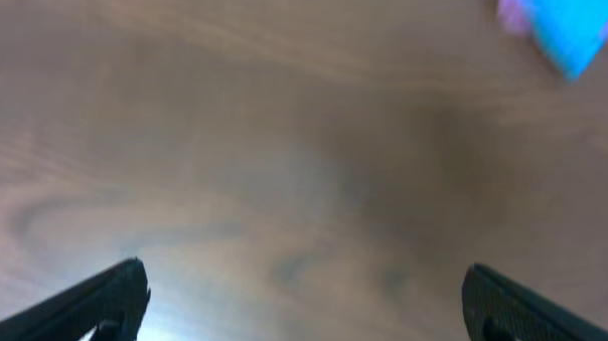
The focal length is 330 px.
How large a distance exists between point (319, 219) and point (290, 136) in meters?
0.09

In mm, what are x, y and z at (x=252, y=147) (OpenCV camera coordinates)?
(-52, -23, 325)

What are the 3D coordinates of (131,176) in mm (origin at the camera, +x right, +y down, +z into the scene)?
(-163, 6, 306)

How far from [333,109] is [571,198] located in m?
0.26

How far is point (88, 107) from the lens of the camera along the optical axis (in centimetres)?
32.4

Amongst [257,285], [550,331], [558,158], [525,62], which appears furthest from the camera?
[525,62]

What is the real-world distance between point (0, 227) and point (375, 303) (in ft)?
1.11

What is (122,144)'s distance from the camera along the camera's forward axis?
1.035 feet

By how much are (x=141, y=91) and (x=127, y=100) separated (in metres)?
0.02

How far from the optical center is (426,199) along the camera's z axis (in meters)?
0.32

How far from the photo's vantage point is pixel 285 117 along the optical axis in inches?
13.32

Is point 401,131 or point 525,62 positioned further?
point 525,62

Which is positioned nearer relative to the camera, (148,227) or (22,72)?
(148,227)

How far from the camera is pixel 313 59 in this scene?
36.3 cm

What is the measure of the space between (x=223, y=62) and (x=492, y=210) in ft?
1.04

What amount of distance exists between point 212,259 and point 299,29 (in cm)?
26.6

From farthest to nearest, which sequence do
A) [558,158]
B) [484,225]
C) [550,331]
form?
1. [558,158]
2. [484,225]
3. [550,331]

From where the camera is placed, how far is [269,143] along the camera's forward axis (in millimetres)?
328

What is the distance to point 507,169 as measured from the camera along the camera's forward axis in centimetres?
34.1

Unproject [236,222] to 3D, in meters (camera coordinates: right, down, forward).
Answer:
(-0.063, 0.048, 0.301)

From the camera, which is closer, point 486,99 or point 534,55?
point 486,99

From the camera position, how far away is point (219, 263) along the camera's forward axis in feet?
0.95

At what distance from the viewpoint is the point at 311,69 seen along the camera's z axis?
0.36 meters
